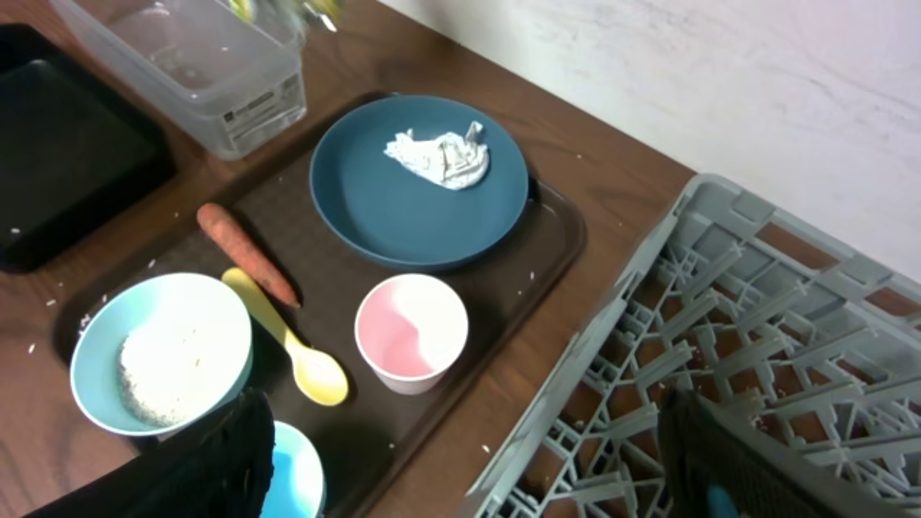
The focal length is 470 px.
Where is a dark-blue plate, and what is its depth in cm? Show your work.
Position in the image: (420, 228)
Endpoints: (310, 182), (527, 182)
Apparent size = 527 − 310 = 217 px
True size ≈ 20.0 cm
Distance from the camera = focal length × true size / apparent size = 470 × 20.0 / 217 = 43.3 cm
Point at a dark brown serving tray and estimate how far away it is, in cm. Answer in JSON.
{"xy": [369, 432], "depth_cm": 35.8}
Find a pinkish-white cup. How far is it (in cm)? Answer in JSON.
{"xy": [410, 321], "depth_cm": 37.7}
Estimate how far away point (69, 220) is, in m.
0.40
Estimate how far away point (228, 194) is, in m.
0.45
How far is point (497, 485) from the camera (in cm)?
26.0
